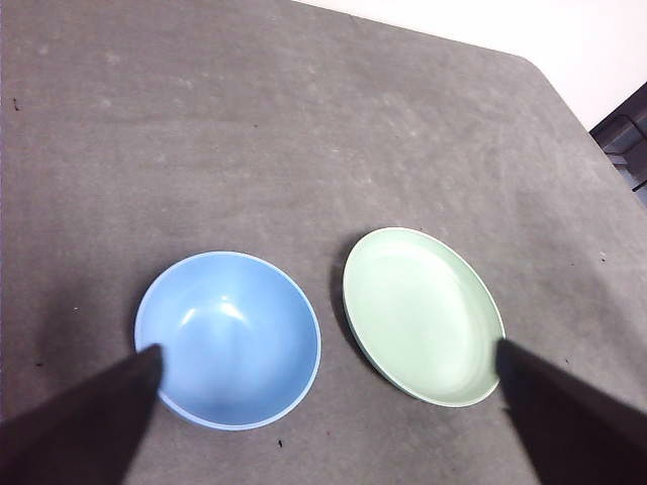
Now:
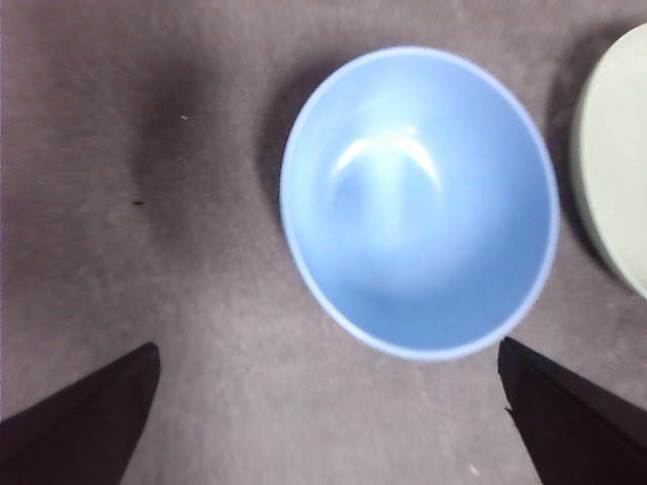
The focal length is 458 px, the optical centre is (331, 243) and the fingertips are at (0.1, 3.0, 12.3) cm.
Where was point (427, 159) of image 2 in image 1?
[242, 316]
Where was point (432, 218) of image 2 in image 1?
[249, 353]
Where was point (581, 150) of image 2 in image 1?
[346, 306]
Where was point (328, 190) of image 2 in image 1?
[175, 339]
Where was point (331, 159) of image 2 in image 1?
[175, 321]
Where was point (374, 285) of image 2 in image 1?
[212, 396]
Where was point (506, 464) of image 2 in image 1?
out of view
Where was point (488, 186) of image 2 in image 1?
[283, 328]
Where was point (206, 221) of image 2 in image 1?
[88, 373]
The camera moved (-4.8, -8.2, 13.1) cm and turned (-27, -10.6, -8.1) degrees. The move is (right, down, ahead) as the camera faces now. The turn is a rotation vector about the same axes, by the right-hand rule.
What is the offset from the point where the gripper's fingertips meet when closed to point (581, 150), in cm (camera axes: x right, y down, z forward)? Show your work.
Match in image 1: (346, 306)
Lens distortion: small
With the camera's turn undone = (346, 306) rotated by (27, 10.6, 8.1) degrees = (443, 91)
Parallax in x = 443 − 581 = -138 px
Pixels from centre = 443 − 331 = 112 px
Depth = (focal length × move right − pixels from centre × move ahead) ÷ parallax = (458 × (-4.8) − 112 × 13.1) ÷ (-138) = (-2198.4 − 1467.2) ÷ (-138) = -3665.6 ÷ (-138) = 26.6 cm
Right of the camera = (x − centre x) × depth ÷ focal length = (581 − 331) × 26.6 ÷ 458 = 14.5 cm
Down from the camera = (y − centre y) × depth ÷ focal length = (150 − 243) × 26.6 ÷ 458 = -5.4 cm
Offset = (right, down, depth) − fingertips = (14.5, -5.4, 26.6) − (0.1, 3.0, 12.3) = (14.4, -8.4, 14.3) cm
Between the fingers? no
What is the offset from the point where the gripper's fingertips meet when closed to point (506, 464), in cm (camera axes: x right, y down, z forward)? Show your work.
Match in image 1: out of view, so can't triangulate
Estimated depth ≈ 26.6 cm
Right of the camera = (x − centre x) × depth ÷ focal length = (506 − 331) × 26.6 ÷ 458 = 10.2 cm
Down from the camera = (y − centre y) × depth ÷ focal length = (464 − 243) × 26.6 ÷ 458 = 12.8 cm
Offset = (right, down, depth) − fingertips = (10.2, 12.8, 26.6) − (0.1, 3.0, 12.3) = (10.1, 9.8, 14.3) cm
Between the fingers? no
